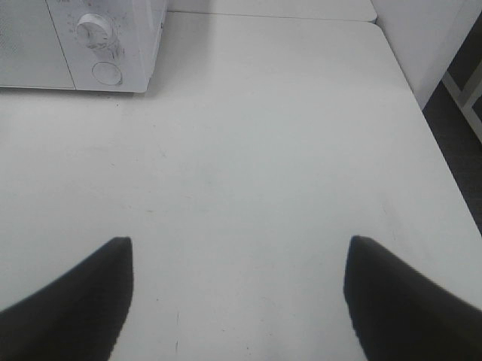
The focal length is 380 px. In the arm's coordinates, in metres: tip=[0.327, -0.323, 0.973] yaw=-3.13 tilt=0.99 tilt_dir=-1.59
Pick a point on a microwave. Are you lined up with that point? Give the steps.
Microwave: pixel (61, 44)
Where the gripper would land, going straight down: below the image
Error right in the image: about -0.196 m
Error up in the image: about 0.335 m
Image right, in the arm's axes = (cos(yaw), sin(yaw)) = (cos(-3.13), sin(-3.13)) = (-1.000, -0.012)
Image up, in the arm's axes = (-sin(yaw), cos(yaw)) = (0.012, -1.000)
Move = error right * image right + error up * image up = -0.196 * (-1.000, -0.012) + 0.335 * (0.012, -1.000) = (0.200, -0.333) m
Target = tip + move = (0.327, -0.323) + (0.200, -0.333) = (0.527, -0.656) m
Length of the move = sqrt(0.200^2 + (-0.333)^2) = 0.388 m
Lined up (within 0.02 m)? 0.388 >= 0.02, so no
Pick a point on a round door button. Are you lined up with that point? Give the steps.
Round door button: pixel (108, 74)
Where the gripper would land, going straight down: below the image
Error right in the image: about -0.150 m
Error up in the image: about 0.332 m
Image right, in the arm's axes = (cos(yaw), sin(yaw)) = (cos(-3.13), sin(-3.13)) = (-1.000, -0.012)
Image up, in the arm's axes = (-sin(yaw), cos(yaw)) = (0.012, -1.000)
Move = error right * image right + error up * image up = -0.150 * (-1.000, -0.012) + 0.332 * (0.012, -1.000) = (0.154, -0.330) m
Target = tip + move = (0.327, -0.323) + (0.154, -0.330) = (0.481, -0.653) m
Length of the move = sqrt(0.154^2 + (-0.330)^2) = 0.364 m
Lined up (within 0.02 m)? 0.364 >= 0.02, so no
